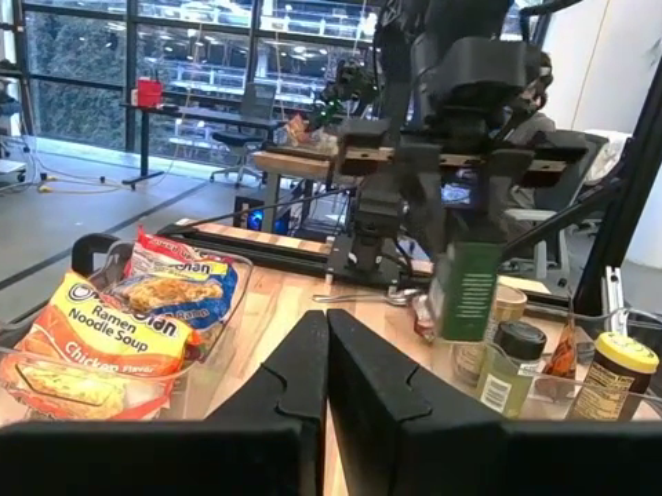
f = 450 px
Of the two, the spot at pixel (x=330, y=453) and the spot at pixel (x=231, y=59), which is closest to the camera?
The spot at pixel (x=330, y=453)
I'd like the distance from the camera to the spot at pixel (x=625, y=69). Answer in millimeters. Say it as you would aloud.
Three thousand six hundred seventy-five millimetres
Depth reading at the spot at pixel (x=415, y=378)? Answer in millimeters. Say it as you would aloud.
Seventy-two millimetres
